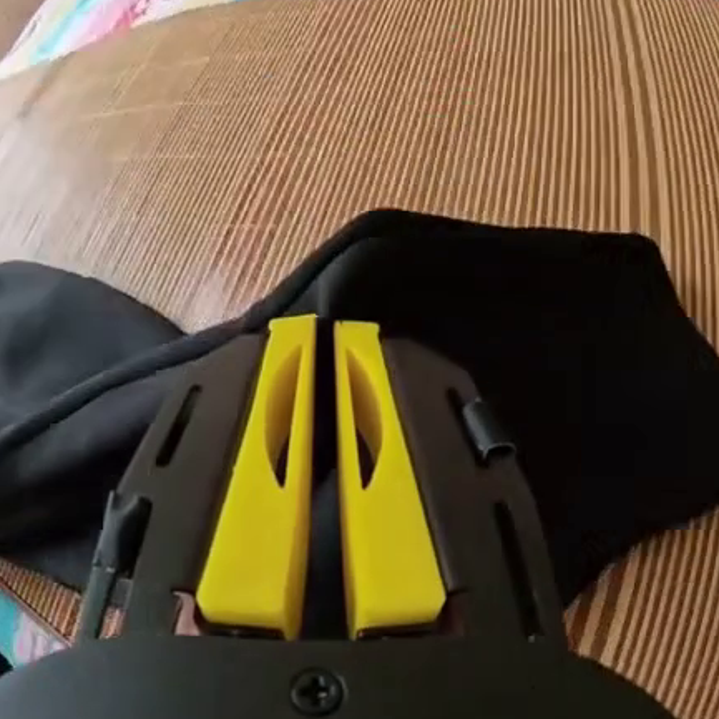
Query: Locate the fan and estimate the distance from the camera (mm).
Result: I can't answer that: there isn't a fan in the photo.
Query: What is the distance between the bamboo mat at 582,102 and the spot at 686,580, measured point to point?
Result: Roughly 409 mm.
